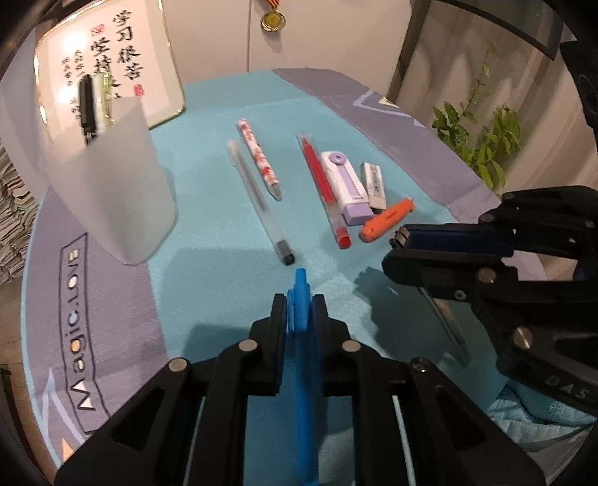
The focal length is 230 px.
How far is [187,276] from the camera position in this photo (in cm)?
13.4

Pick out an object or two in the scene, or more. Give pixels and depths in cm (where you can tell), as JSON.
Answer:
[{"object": "green plant", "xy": [478, 142], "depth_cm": 47.4}, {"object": "blue pen", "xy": [304, 374], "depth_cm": 10.2}, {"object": "clear pen", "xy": [258, 202]}]

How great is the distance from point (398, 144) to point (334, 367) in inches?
10.65

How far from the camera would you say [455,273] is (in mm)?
70

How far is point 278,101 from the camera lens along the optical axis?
0.276 meters

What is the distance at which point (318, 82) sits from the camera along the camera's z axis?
34.3 cm

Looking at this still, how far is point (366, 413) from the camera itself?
0.048 m

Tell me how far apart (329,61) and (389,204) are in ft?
2.065

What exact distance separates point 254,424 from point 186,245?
122 mm

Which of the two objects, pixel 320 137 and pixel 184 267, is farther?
pixel 320 137

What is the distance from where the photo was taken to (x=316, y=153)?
0.210 m

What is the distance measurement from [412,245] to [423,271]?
23mm

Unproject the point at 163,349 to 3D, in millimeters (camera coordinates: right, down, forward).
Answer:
(-79, 61, 106)

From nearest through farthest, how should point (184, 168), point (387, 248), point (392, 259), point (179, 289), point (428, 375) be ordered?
point (428, 375)
point (392, 259)
point (179, 289)
point (387, 248)
point (184, 168)

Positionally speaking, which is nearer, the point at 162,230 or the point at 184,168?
the point at 162,230

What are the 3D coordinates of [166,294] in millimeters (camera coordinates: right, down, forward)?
(-85, 32, 125)

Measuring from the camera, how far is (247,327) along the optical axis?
0.399ft

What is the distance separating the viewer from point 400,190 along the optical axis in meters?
0.200
